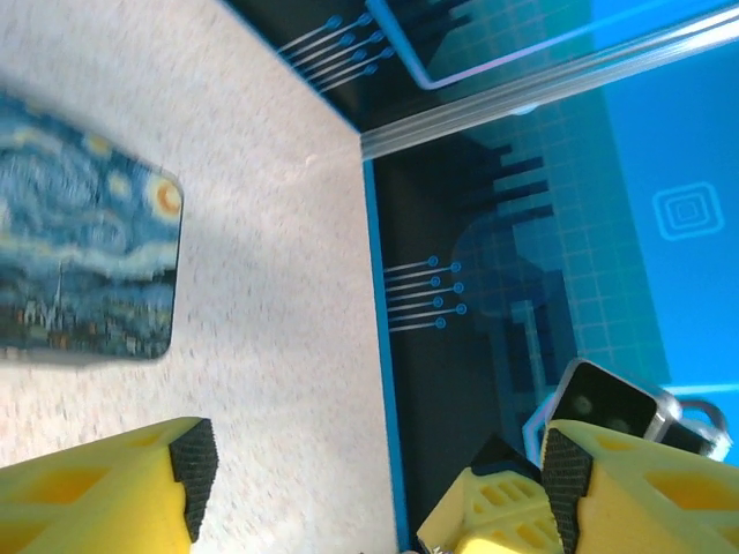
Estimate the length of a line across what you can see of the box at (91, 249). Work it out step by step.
Actual span ~ 12.9 cm
Edge pixels: (91, 133), (91, 354)
Span in the image = 354 - 133 = 221 px
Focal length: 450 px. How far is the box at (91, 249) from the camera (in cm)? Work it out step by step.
Distance = focal length * actual span / span in the image = 450 * 12.9 / 221 = 26.3 cm
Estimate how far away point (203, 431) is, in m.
0.09
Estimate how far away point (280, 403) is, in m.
0.49
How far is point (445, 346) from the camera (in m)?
0.76
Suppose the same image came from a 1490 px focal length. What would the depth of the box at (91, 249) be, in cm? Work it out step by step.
Distance = focal length * actual span / span in the image = 1490 * 12.9 / 221 = 87.0 cm
